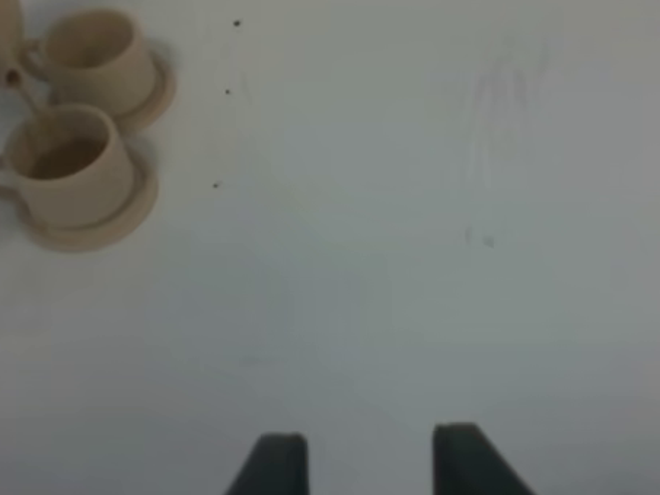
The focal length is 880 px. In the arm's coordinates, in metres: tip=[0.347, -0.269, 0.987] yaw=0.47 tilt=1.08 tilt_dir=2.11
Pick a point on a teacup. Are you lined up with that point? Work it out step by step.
Teacup: at (61, 159)
Spot straight below the gripper: below the picture
Gap right in the picture ≈ -0.156 m
Gap up in the picture ≈ 0.274 m
Picture right, in the arm's axes = (cos(yaw), sin(yaw)) = (cos(0.47), sin(0.47)) = (0.892, 0.453)
Picture up, in the arm's axes = (-sin(yaw), cos(yaw)) = (-0.453, 0.892)
Move = gap right × picture right + gap up × picture up = -0.156 × (0.892, 0.453) + 0.274 × (-0.453, 0.892) = (-0.263, 0.174) m
New position = tip + move = (0.347, -0.269) + (-0.263, 0.174) = (0.084, -0.095) m
Distance to move = √((-0.263)² + 0.174²) = 0.315 m
Lined up (within 0.02 m)? 0.315 ≥ 0.02, so no
